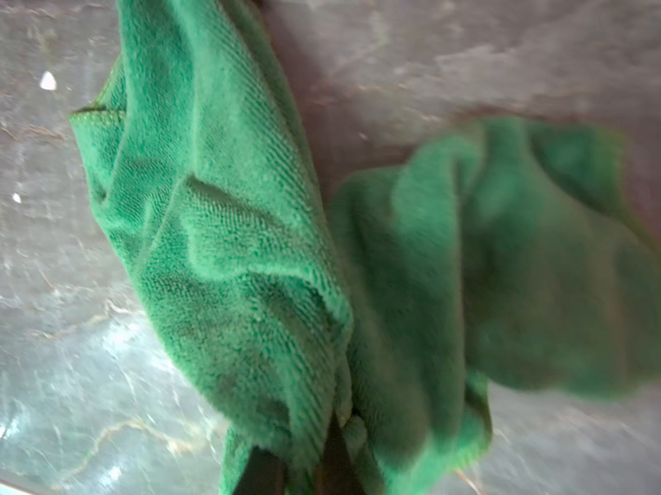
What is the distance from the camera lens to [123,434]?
0.154 meters

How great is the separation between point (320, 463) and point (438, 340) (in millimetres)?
62

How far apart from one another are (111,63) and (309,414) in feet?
0.558

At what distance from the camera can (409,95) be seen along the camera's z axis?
4.72 inches

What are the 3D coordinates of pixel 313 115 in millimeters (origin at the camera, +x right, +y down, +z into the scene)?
(-8, -55, 123)

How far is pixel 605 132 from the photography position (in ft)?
0.372

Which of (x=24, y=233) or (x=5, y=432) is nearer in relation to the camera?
(x=24, y=233)

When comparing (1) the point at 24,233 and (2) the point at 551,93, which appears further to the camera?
(1) the point at 24,233

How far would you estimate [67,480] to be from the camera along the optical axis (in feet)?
0.530

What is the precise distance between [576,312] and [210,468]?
18.8cm

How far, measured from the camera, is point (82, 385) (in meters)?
0.151

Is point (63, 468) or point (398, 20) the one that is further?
point (63, 468)

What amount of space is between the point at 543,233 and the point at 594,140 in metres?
0.035

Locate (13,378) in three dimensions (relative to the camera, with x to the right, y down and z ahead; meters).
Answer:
(-0.199, 0.077, 0.154)

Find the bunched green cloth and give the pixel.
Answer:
(234,240)

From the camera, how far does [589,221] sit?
113 millimetres

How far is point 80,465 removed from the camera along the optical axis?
15.9 centimetres

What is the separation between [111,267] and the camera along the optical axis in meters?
0.139
